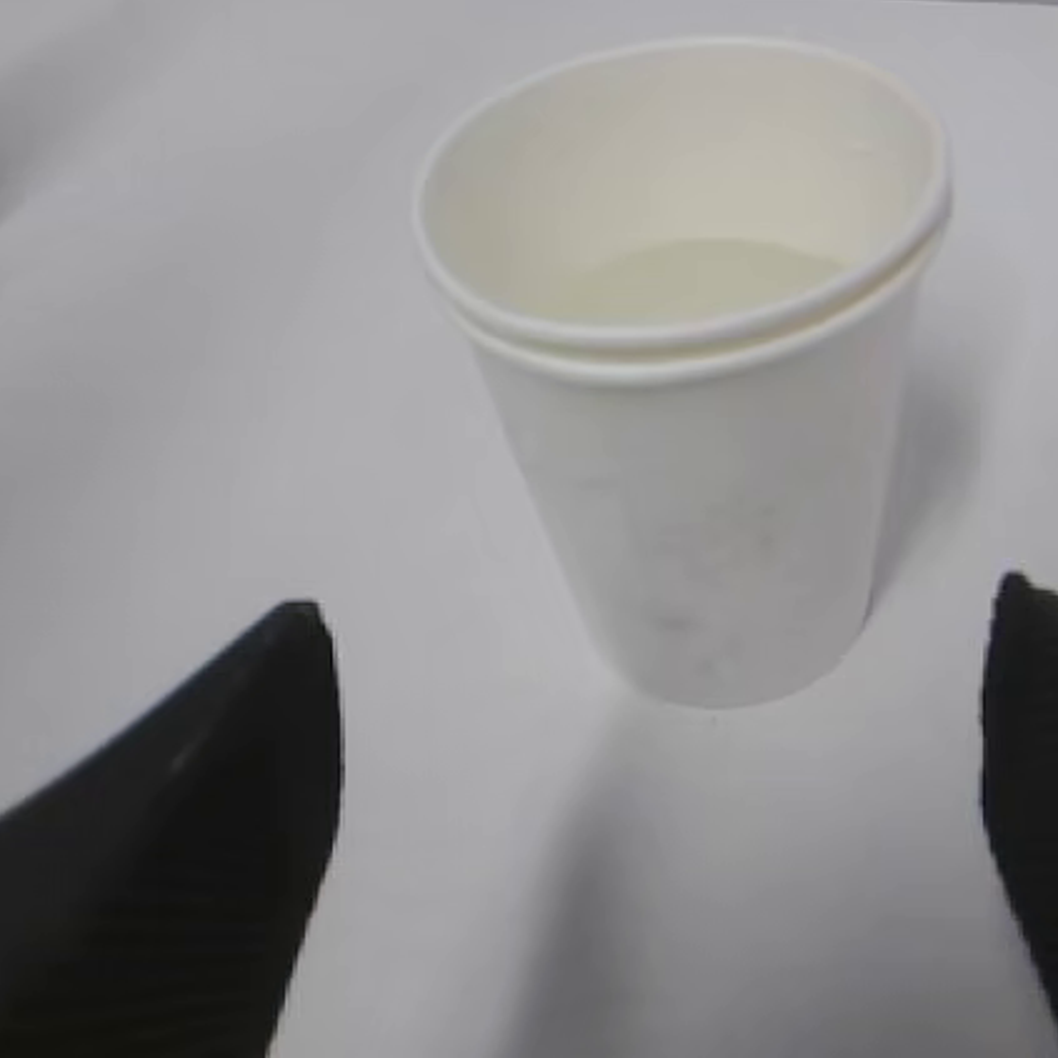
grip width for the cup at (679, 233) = 60 millimeters
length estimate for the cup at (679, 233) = 97 millimeters
